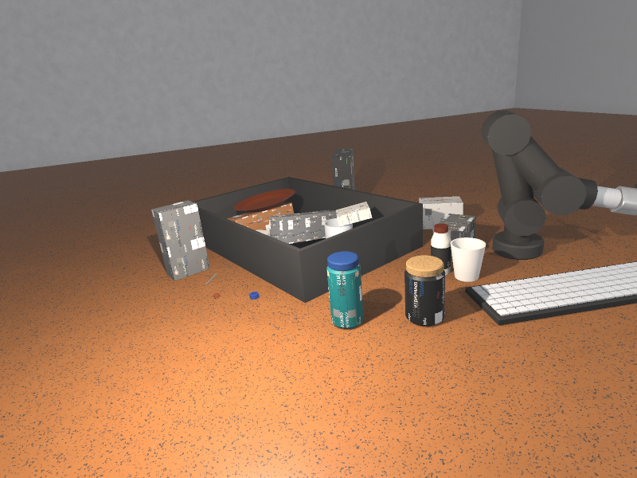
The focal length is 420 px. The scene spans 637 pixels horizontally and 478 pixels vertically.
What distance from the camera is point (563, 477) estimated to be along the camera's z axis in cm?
47.3

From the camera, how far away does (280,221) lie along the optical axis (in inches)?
42.89

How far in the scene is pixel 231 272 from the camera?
1080mm

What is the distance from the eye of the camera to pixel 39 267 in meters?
1.236

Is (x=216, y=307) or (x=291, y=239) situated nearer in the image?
(x=216, y=307)

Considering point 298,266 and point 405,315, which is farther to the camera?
point 298,266

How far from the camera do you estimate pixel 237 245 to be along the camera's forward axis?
108.0cm

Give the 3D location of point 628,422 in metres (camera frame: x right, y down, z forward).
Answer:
(0.397, 0.235, 0.535)

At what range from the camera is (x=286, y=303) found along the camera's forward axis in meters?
0.900

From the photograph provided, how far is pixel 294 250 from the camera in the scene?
2.843 feet

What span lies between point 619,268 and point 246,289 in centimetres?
80.8

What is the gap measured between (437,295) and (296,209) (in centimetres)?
85.8

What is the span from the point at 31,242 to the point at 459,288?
1.433 metres

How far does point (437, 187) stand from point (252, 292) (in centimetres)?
99.7

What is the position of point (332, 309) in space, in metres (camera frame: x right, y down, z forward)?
(0.026, 0.133, 0.787)

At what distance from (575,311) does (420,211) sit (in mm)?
427

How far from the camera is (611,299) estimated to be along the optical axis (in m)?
0.778

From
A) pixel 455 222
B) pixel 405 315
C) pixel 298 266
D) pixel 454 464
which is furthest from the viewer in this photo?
pixel 455 222

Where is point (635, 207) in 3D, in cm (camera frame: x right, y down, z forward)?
(69.2, -6.9, 91.3)

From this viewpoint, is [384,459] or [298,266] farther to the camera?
[298,266]

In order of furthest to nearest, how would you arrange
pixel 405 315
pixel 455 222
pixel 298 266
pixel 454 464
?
pixel 455 222 > pixel 298 266 > pixel 405 315 > pixel 454 464

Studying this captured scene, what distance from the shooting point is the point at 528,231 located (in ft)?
3.190

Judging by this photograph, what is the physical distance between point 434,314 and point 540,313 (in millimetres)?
191
